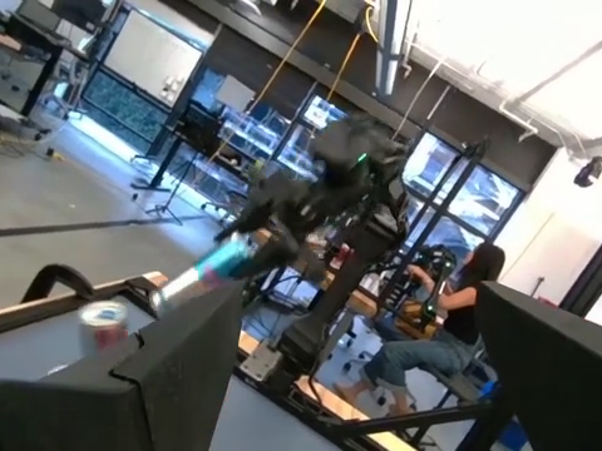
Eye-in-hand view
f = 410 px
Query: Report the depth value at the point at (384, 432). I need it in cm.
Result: 82.9 cm
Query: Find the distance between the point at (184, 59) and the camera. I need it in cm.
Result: 481.4 cm
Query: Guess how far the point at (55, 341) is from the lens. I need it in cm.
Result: 63.1 cm
